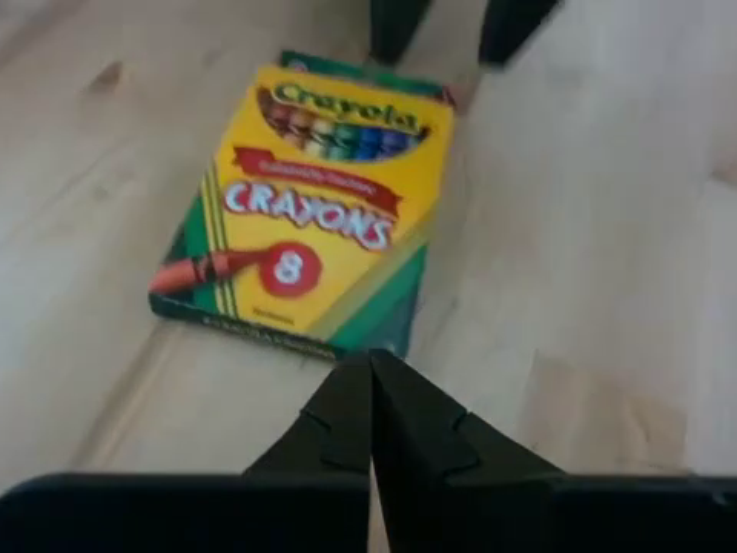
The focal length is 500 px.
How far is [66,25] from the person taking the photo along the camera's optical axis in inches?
7.34

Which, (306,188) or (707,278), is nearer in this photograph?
(306,188)

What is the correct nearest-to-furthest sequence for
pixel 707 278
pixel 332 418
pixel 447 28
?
1. pixel 332 418
2. pixel 707 278
3. pixel 447 28

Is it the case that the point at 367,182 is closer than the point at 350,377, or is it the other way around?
the point at 350,377

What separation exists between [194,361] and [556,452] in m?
0.098

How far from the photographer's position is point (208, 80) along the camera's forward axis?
0.182m

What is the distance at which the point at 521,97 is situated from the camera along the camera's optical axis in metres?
0.198

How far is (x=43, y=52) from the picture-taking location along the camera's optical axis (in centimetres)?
17.8

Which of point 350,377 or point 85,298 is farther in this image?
point 85,298

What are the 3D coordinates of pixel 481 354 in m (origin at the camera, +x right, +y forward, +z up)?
(0.032, 0.144, -0.022)

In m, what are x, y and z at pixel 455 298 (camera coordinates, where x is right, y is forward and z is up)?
(0.026, 0.152, -0.007)

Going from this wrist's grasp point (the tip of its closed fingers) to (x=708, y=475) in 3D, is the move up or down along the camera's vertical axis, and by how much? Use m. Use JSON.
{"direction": "down", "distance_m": 0.031}

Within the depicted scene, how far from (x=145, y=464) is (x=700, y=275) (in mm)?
175

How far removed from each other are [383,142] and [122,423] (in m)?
0.105

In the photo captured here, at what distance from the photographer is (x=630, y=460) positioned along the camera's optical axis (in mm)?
135

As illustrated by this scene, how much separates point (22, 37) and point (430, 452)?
0.709ft

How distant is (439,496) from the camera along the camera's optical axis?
61 millimetres

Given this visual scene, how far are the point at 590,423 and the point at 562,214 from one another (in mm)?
70

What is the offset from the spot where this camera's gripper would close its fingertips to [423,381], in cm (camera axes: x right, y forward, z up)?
(1.0, -2.0, 0.1)

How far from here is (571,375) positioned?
14.5cm

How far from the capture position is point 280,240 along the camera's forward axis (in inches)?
4.96

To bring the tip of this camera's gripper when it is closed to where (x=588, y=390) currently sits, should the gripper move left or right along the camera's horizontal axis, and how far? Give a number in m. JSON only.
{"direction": "right", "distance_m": 0.061}

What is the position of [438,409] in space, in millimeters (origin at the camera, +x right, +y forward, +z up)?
(11, 77, -20)

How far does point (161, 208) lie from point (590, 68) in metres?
0.178

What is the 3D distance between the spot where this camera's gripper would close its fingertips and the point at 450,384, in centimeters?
3.7

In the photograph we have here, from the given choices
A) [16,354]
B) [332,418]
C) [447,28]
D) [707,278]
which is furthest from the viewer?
[447,28]

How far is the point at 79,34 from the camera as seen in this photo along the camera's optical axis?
0.605ft
